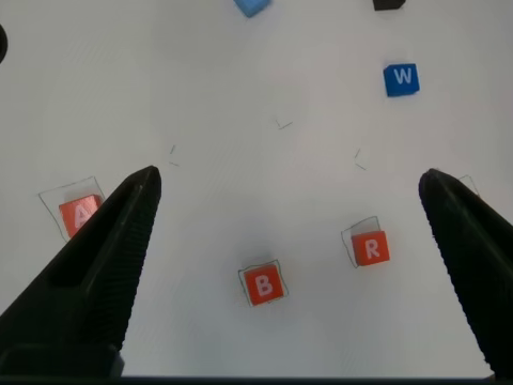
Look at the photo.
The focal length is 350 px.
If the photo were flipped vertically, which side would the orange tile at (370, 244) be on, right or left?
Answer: right
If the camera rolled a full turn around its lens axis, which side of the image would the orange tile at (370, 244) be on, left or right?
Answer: right
